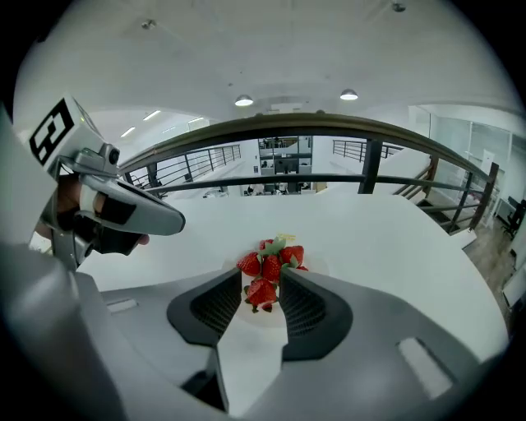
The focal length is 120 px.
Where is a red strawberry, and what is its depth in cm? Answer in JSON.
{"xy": [249, 263], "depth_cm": 15.3}
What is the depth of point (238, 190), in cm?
781.5
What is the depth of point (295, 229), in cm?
24.3
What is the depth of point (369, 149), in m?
0.38
